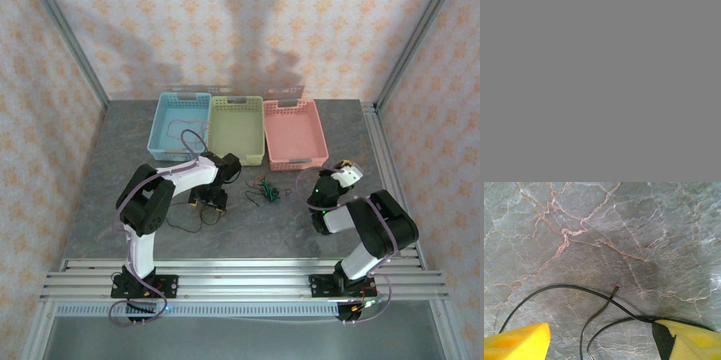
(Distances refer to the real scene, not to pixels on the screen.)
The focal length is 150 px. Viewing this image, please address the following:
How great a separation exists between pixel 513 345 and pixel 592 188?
77 mm

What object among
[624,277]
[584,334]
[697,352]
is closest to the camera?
[697,352]

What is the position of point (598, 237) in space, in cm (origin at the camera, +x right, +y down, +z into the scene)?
(-0.1, -1.7, 7.4)

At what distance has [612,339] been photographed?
0.11 m

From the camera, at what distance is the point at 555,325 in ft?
0.38

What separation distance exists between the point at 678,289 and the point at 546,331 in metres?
0.08

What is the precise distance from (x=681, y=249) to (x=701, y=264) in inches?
0.49

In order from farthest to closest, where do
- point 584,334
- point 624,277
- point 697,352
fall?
1. point 584,334
2. point 624,277
3. point 697,352

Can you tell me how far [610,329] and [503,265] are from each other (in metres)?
0.09

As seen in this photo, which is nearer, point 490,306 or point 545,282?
point 545,282

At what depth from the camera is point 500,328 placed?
5.53 inches

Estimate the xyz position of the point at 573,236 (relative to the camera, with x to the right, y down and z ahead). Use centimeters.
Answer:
(-1.5, -1.8, 7.8)

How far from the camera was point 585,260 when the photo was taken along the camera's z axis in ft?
0.27

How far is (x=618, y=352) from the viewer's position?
113 mm

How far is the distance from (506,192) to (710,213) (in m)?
0.10

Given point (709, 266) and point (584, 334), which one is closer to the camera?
point (709, 266)

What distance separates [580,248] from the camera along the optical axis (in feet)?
0.26

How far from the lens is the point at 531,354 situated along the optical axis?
72 millimetres

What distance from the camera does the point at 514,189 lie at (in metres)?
0.07

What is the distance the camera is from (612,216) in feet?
0.22

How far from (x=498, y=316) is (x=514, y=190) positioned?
112 millimetres

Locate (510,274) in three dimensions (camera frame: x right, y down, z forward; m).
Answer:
(-0.064, 0.002, 0.102)

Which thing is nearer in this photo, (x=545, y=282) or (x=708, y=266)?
(x=708, y=266)
